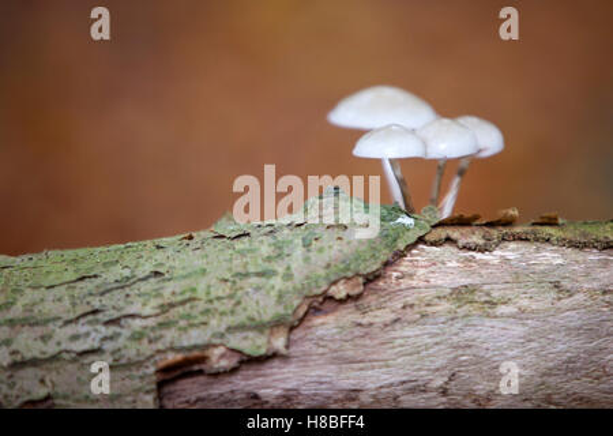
[INFO] the white mushroom near x=383, y=115 longest visible dimension (cm): 5
[INFO] the mushroom stem near x=454, y=188 size along longest axis (cm): 3
[INFO] the mushroom stem near x=454, y=188 distance from the white mushroom near x=383, y=115 (cm): 5
[INFO] the mushroom stem near x=454, y=188 depth value (cm): 34
